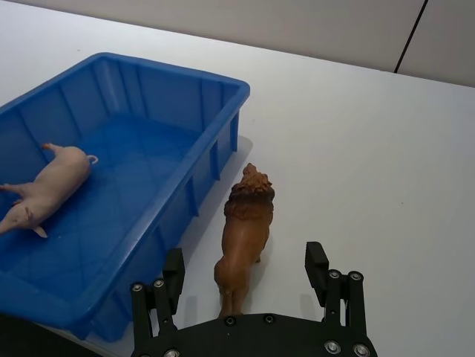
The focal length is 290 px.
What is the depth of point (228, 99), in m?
0.294
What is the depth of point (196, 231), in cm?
24.9
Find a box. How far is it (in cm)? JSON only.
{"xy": [165, 97], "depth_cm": 32.0}
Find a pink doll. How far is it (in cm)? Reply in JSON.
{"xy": [50, 187], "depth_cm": 23.8}
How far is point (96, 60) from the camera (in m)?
0.308
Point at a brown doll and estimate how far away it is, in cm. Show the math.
Pixel: (243, 231)
Opposite edges: (222, 238), (265, 245)
Apparent size = √((265 - 222)² + (245 - 238)²) = 44 px
True size ≈ 2.9 cm
Depth = focal length · true size / apparent size = 290 · 2.9 / 44 = 19.1 cm
